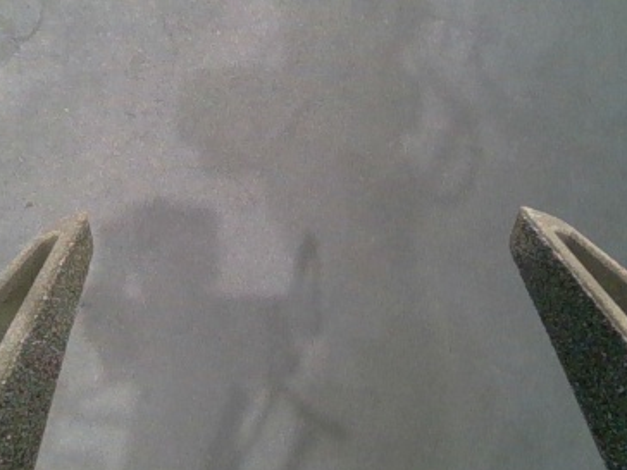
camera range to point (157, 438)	30.2 centimetres
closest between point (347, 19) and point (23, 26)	Point (23, 26)
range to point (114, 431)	29.6 centimetres
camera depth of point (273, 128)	30.4 centimetres
